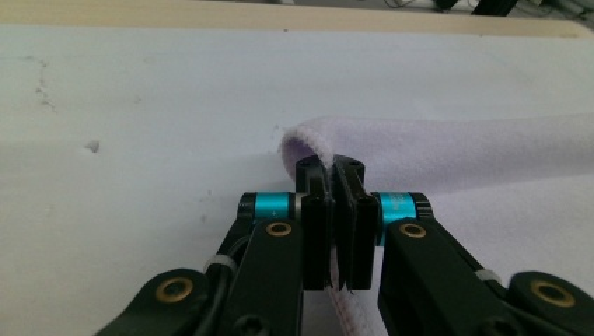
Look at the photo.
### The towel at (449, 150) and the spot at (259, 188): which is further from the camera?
towel at (449, 150)

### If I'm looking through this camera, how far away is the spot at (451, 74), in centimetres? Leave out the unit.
23.6

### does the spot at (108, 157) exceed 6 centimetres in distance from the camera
yes

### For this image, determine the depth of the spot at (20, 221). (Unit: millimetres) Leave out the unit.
108

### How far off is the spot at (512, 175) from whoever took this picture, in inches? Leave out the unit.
7.0

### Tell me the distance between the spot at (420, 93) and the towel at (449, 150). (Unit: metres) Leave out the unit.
0.067

